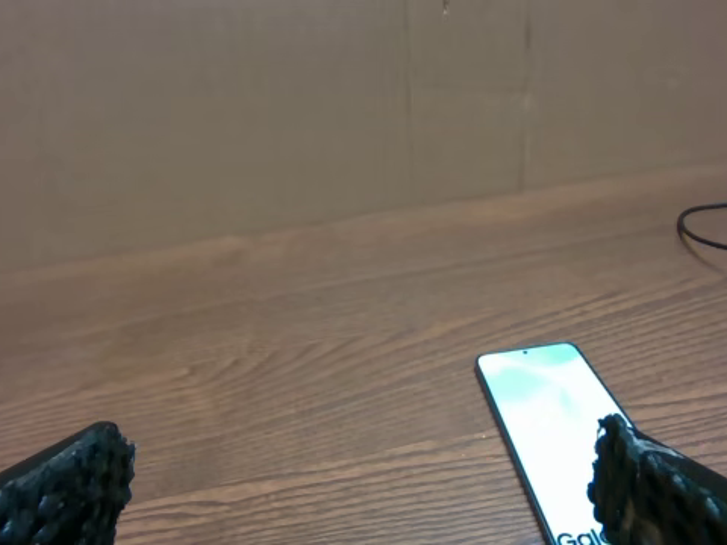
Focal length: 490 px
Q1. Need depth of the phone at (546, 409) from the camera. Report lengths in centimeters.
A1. 31.0 cm.

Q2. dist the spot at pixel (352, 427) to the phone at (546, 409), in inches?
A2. 4.9 in.

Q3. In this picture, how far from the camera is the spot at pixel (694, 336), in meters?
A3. 0.364 m.

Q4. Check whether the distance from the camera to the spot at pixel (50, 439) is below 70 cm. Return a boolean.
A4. True

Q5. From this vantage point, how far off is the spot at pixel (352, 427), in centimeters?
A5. 32.4 cm.

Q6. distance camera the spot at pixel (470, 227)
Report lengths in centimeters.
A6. 56.5 cm.

